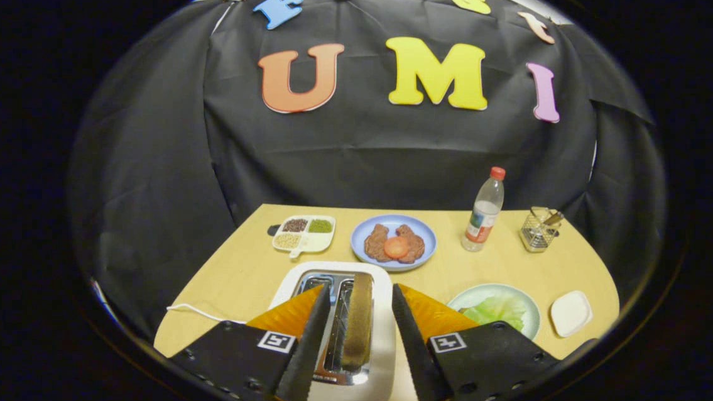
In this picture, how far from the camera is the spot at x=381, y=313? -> approximately 15.4 centimeters
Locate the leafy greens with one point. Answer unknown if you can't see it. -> x=495, y=310
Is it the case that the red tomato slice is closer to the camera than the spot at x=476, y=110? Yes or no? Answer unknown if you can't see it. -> yes
